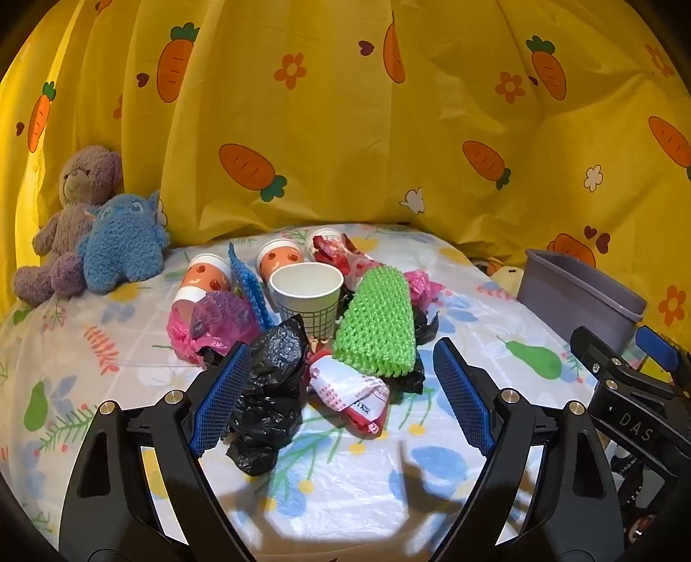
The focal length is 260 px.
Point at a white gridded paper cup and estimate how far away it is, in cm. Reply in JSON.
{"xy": [305, 289], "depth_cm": 24.2}
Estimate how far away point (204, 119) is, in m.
0.350
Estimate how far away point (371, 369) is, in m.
0.186
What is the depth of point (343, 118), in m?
0.416
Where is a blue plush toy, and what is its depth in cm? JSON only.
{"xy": [125, 241], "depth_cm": 33.7}
